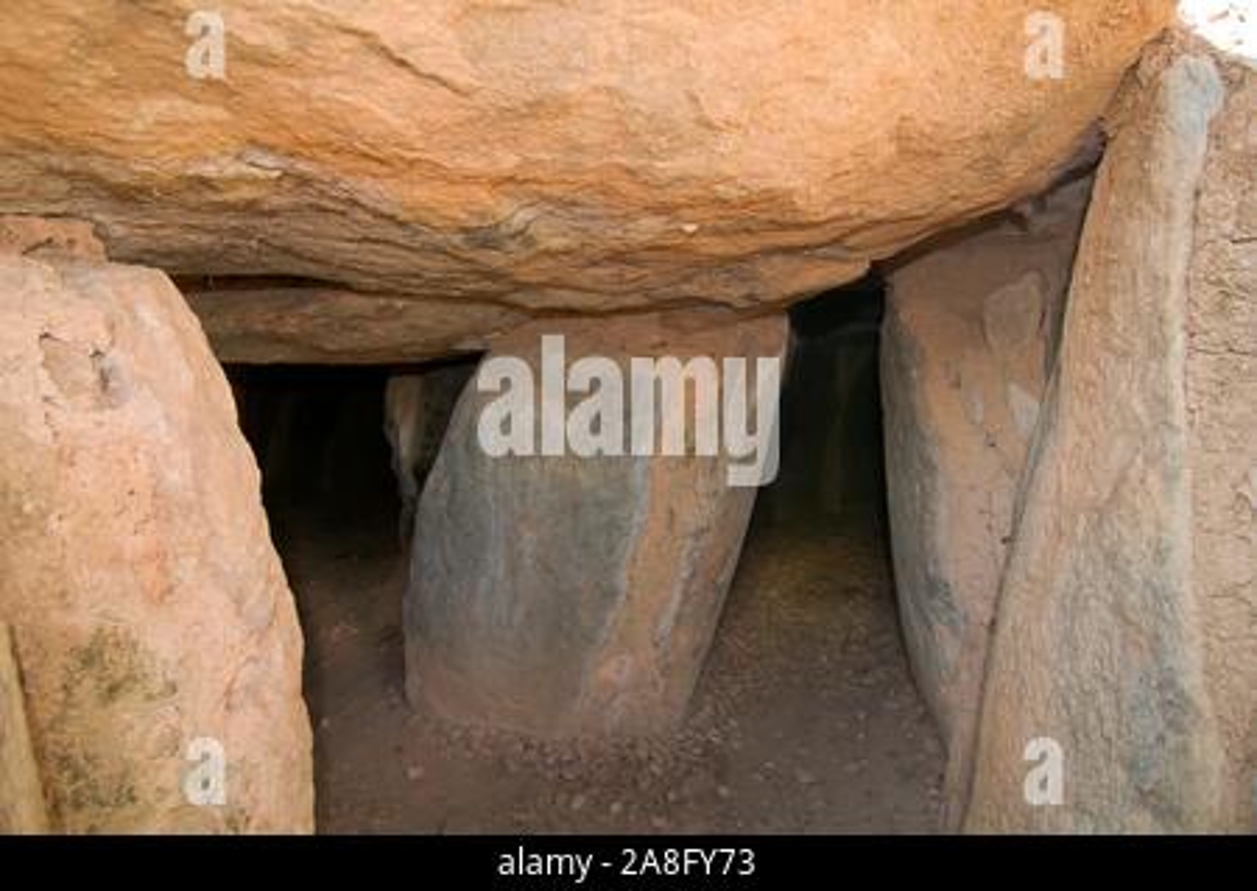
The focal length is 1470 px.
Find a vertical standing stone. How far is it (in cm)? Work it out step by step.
Position in the image: (1141, 495)
Opposite edges: (1101, 830), (1191, 54)
Size in pixels = √((1191 − 1101)² + (830 − 54)²) = 781 px
Actual size ≈ 140.0 cm
Distance = focal length × actual size ÷ size in pixels = 1470 × 140.0 ÷ 781 = 263.5 cm
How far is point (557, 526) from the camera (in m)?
3.652
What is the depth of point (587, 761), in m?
3.689
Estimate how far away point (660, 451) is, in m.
3.561
